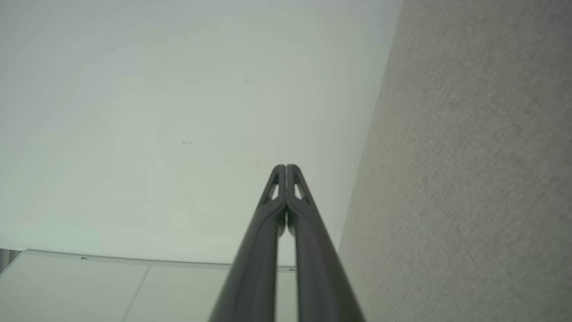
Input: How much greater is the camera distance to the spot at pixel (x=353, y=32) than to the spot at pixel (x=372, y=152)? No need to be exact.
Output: 136mm
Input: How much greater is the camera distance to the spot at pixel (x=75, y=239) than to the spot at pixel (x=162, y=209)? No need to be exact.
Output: 161mm
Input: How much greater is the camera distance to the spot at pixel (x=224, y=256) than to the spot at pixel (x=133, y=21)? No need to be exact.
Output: 589mm
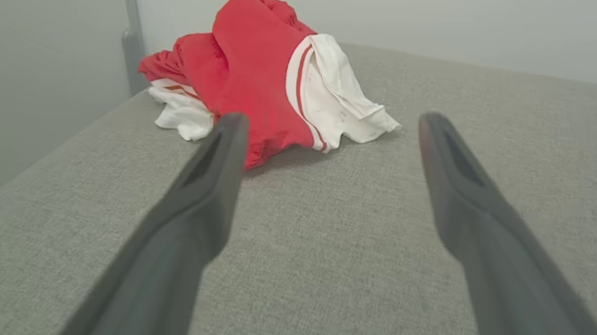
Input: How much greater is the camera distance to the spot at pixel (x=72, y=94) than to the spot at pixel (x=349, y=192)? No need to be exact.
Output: 533mm
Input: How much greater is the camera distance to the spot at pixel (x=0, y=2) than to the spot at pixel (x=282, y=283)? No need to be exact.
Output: 400mm
